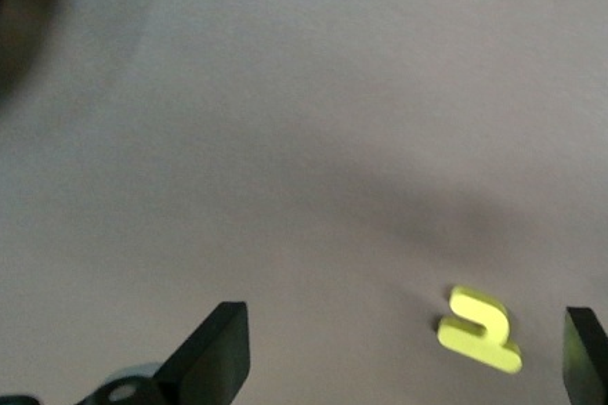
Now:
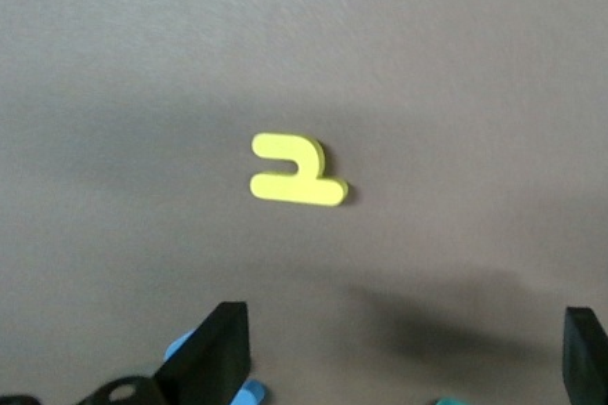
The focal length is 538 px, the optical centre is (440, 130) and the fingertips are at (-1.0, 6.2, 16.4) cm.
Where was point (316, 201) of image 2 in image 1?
[496, 365]
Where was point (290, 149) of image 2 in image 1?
[483, 315]
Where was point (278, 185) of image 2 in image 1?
[465, 342]
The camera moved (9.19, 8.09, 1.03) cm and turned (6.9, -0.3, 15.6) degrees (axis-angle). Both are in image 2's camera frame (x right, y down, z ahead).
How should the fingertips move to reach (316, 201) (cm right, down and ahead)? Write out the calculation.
In image 1: (496, 365)
Lens distortion: small
Without the rotation = (496, 365) rotated by (-6.9, 0.3, -15.6) degrees = (576, 420)
Parallax in x = 576 - 316 = 260 px
Pixels from centre = 576 - 440 = 136 px
Depth = (focal length * move right - pixels from centre * move ahead) / parallax = (538 * 9.19 - 136 * 1.03) / 260 = (4944.22 - 140.08) / 260 = 4804.14 / 260 = 18.5 cm
Right of the camera = (x - centre x) * depth / focal length = (316 - 440) * 18.5 / 538 = -4.3 cm
Down from the camera = (y - centre y) * depth / focal length = (201 - 130) * 18.5 / 538 = 2.4 cm
From the fingertips = (right, down, depth) - fingertips = (-4.3, 2.4, 18.5) - (-1.0, 6.2, 16.4) = (-3.3, -3.8, 2.1) cm
Is that point where the fingertips would close? no
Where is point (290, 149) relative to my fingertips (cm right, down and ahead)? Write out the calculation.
In image 1: (483, 315)
Lens distortion: small
Without the rotation = (483, 315) rotated by (-6.9, 0.3, -15.6) degrees = (548, 370)
Parallax in x = 548 - 290 = 258 px
Pixels from centre = 548 - 440 = 108 px
Depth = (focal length * move right - pixels from centre * move ahead) / parallax = (538 * 9.19 - 108 * 1.03) / 258 = (4944.22 - 111.24) / 258 = 4832.98 / 258 = 18.7 cm
Right of the camera = (x - centre x) * depth / focal length = (290 - 440) * 18.7 / 538 = -5.2 cm
Down from the camera = (y - centre y) * depth / focal length = (149 - 130) * 18.7 / 538 = 0.7 cm
From the fingertips = (right, down, depth) - fingertips = (-5.2, 0.7, 18.7) - (-1.0, 6.2, 16.4) = (-4.2, -5.5, 2.3) cm
Is that point where the fingertips would close? no
